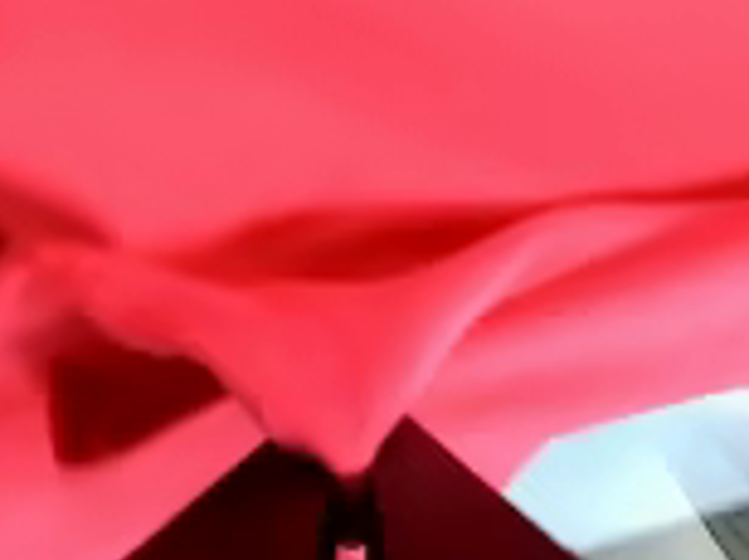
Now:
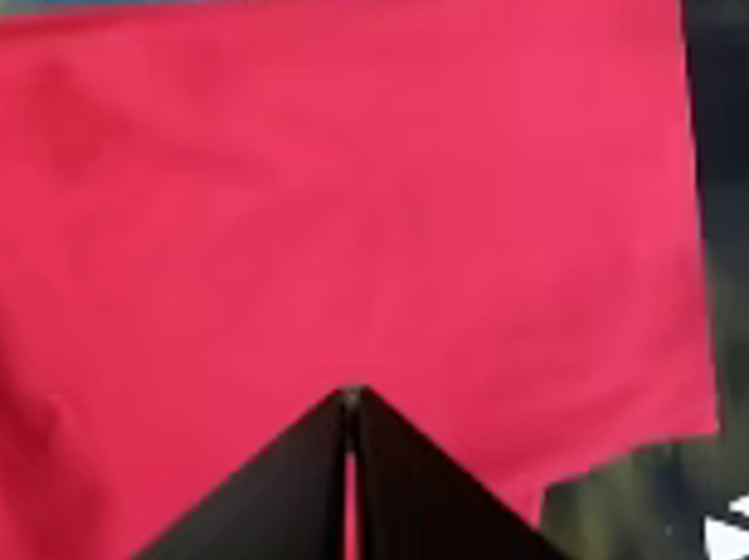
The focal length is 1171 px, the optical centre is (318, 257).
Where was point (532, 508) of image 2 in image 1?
out of view
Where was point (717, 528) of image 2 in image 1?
out of view
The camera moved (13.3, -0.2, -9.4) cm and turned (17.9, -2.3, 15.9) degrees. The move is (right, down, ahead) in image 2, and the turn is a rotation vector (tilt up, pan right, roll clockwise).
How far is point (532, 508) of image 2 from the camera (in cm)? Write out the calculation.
Match in image 1: out of view, so can't triangulate
Depth by eye ≈ 43.8 cm
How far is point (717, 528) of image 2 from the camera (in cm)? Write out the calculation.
Match in image 1: out of view, so can't triangulate
Depth by eye ≈ 49.9 cm
